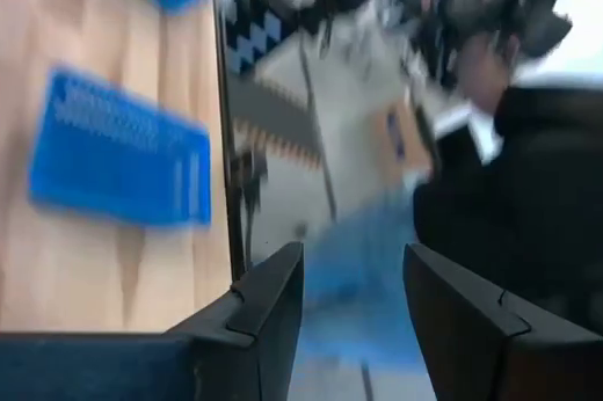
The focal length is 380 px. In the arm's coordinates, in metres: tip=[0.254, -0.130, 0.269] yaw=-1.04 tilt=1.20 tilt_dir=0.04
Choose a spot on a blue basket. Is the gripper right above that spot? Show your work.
Blue basket: pixel (121, 162)
Spot straight below the gripper: (17, 378)
Offset right in the picture ≈ 0.006 m
Offset up in the picture ≈ 0.200 m
Picture right, in the arm's axes = (cos(yaw), sin(yaw)) = (cos(-1.04), sin(-1.04)) = (0.506, -0.862)
Picture up, in the arm's axes = (-sin(yaw), cos(yaw)) = (0.862, 0.506)
Move = offset right × picture right + offset up × picture up = 0.006 × (0.506, -0.862) + 0.200 × (0.862, 0.506) = (0.175, 0.096) m
Target = tip + move = (0.254, -0.130) + (0.175, 0.096) = (0.429, -0.034) m
Distance to move = √(0.175² + 0.096²) = 0.200 m
Lined up (within 0.02 m)? 0.200 ≥ 0.02, so no
